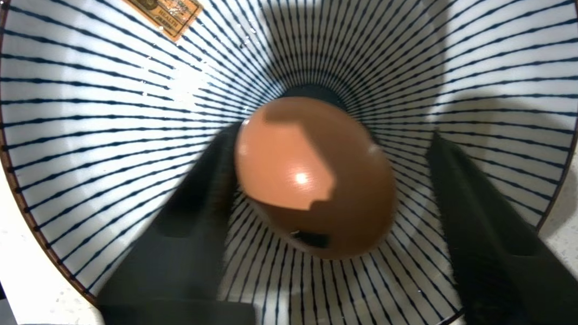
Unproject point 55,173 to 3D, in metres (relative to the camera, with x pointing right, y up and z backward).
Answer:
(-0.068, -0.003, -0.105)

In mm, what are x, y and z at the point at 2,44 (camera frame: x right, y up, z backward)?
(-71, 30, -90)

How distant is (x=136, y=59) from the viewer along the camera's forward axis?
108mm

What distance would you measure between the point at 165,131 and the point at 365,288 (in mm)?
99

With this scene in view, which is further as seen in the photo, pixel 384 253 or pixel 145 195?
pixel 384 253

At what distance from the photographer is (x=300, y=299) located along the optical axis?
14.2cm

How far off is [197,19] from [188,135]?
3.7 centimetres

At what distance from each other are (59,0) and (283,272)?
115mm

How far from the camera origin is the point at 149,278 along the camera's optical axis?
0.223ft

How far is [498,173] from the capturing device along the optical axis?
0.134 m

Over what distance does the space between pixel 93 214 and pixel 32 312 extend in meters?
0.064

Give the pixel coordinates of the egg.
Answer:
(314,178)

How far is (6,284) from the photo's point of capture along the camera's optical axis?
137 millimetres

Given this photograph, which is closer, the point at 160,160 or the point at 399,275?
the point at 160,160

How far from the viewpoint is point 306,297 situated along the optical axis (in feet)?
0.469

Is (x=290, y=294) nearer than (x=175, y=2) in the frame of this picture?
No

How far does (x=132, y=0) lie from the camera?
0.332ft

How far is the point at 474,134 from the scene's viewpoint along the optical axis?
0.135 m
